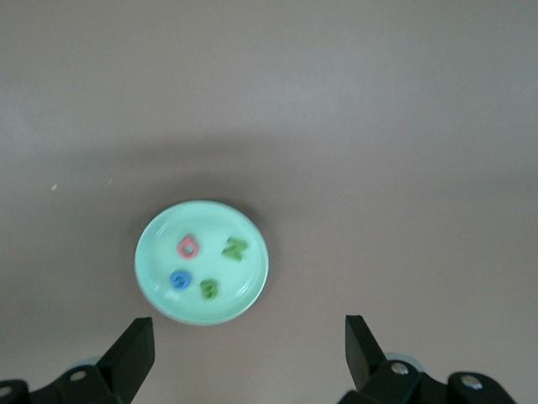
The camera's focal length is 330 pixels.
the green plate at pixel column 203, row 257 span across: 20.0 cm
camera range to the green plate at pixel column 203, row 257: 51.2 cm
